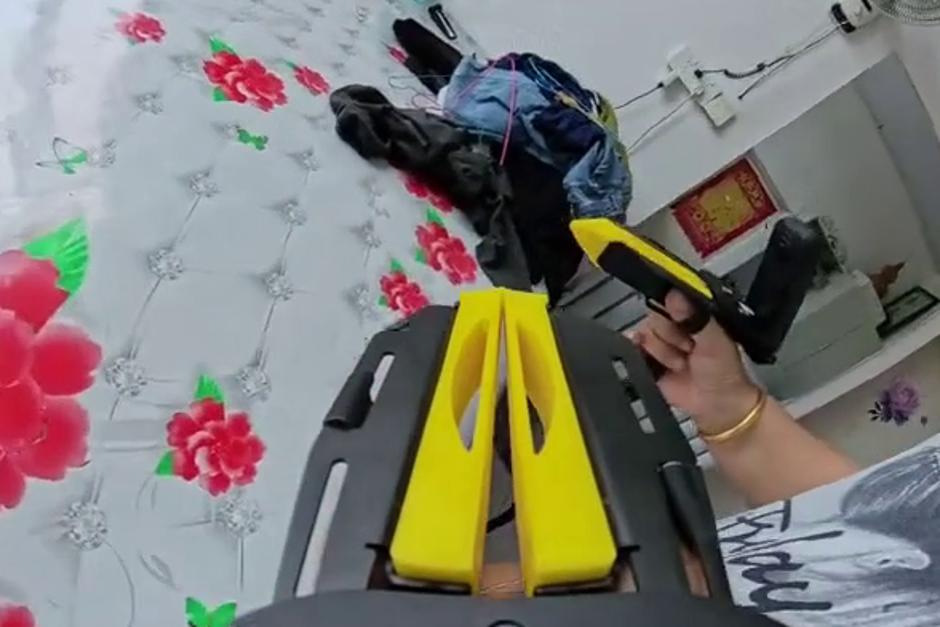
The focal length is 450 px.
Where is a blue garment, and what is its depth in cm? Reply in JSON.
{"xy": [545, 106], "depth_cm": 105.4}
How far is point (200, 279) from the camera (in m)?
0.353
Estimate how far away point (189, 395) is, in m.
0.292
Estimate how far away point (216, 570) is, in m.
0.232
